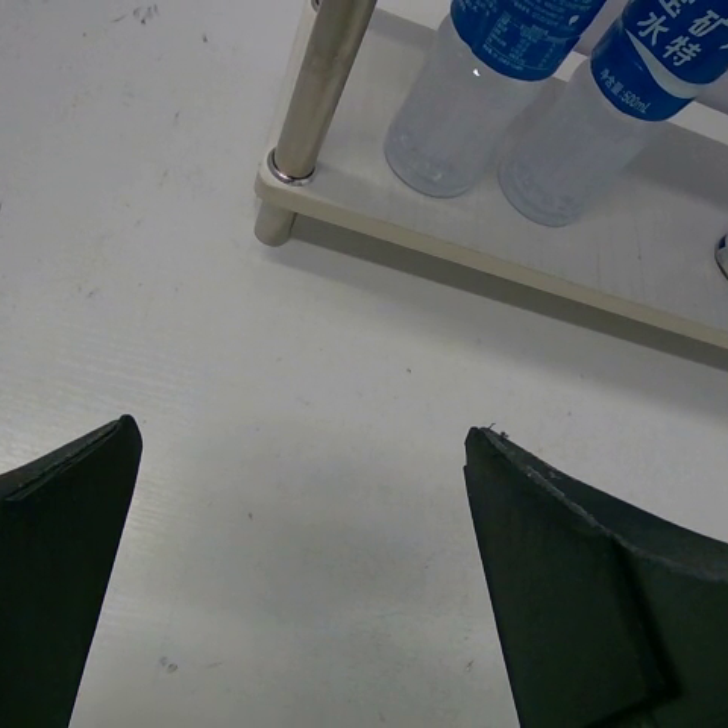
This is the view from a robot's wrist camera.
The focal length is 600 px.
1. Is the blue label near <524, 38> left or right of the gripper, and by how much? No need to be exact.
It's 4 in to the right.
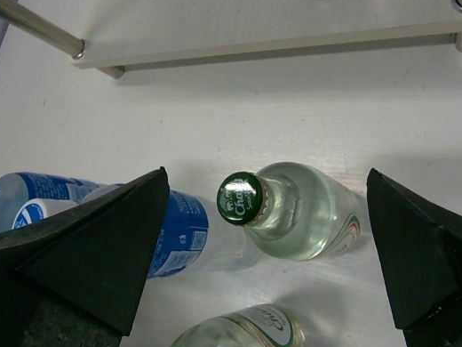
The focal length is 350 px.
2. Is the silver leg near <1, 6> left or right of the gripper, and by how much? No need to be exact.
It's 12 in to the left.
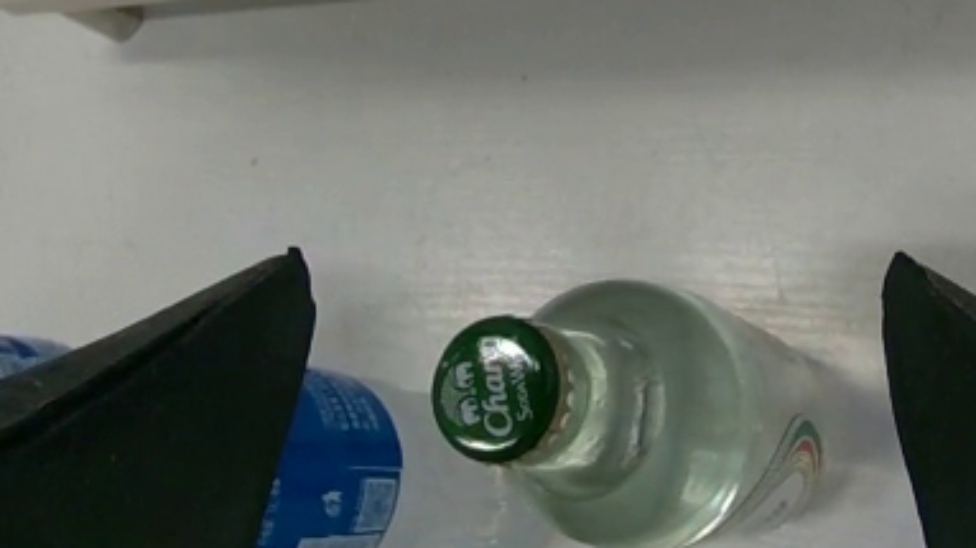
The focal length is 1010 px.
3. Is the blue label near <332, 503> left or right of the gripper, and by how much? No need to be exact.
It's 3 in to the left.
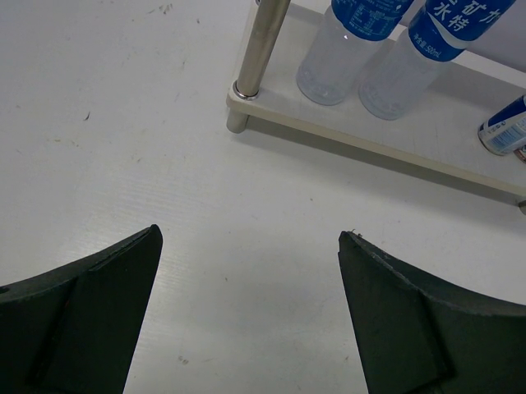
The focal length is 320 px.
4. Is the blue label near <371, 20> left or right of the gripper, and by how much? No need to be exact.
It's 4 in to the right.
